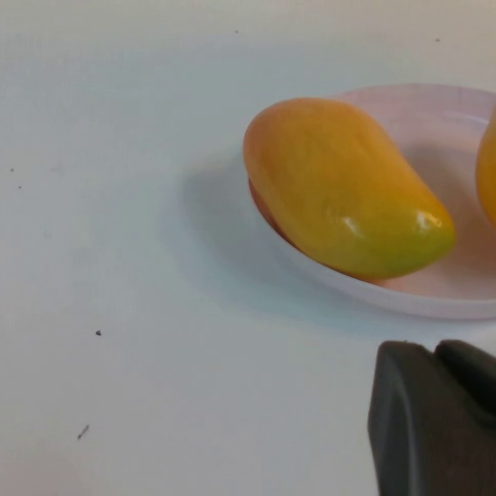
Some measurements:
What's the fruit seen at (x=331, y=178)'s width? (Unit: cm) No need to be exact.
6 cm
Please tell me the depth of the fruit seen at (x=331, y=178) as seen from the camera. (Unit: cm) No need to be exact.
27 cm
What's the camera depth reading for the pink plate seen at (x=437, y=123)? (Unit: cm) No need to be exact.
38 cm
